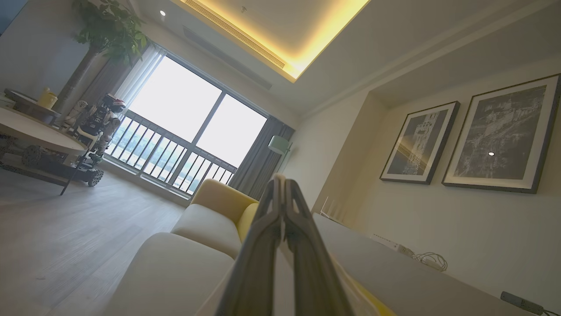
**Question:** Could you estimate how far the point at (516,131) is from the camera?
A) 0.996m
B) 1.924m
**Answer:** A)

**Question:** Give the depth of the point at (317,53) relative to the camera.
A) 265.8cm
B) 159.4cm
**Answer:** A)

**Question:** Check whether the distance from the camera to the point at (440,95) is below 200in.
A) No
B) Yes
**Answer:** B)

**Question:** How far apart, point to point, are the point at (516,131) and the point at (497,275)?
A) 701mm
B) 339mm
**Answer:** A)

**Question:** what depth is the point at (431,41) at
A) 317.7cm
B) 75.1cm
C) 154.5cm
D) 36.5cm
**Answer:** C)

